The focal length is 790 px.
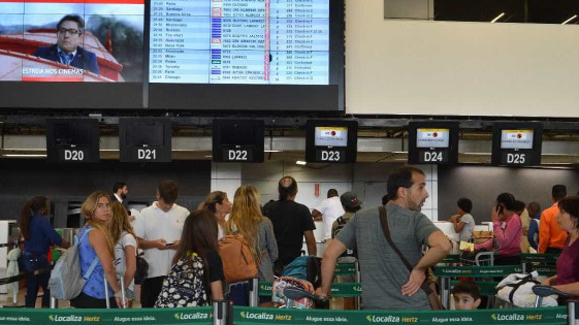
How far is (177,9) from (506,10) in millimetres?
5089

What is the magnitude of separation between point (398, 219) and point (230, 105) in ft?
20.2

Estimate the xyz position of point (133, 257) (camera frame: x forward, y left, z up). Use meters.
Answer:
(5.68, 1.12, -0.68)

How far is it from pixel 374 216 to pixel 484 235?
346 inches

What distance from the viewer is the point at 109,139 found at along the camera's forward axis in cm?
1301

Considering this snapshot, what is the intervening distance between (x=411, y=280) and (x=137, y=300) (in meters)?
6.84

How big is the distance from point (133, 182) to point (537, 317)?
40.0ft

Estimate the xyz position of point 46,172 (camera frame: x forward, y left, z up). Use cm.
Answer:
(1541, 474, -20)

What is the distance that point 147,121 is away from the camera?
32.9 feet

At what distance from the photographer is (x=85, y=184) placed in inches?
605

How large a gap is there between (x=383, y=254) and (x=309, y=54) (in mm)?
6173

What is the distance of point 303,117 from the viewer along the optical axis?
413 inches

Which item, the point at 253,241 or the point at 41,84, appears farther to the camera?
the point at 41,84

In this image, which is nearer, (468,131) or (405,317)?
(405,317)

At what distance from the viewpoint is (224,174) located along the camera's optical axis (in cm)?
1490

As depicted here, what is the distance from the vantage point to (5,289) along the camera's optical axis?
11.8 meters

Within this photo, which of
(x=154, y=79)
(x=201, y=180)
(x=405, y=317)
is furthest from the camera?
(x=201, y=180)

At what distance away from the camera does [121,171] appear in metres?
15.5

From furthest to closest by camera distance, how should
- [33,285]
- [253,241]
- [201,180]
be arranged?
[201,180] > [33,285] > [253,241]

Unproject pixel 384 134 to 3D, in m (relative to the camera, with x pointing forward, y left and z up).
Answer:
(13.64, -1.64, 0.48)

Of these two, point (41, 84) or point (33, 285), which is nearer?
point (33, 285)

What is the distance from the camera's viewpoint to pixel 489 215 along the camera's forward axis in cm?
1658

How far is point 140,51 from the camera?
9.80 meters
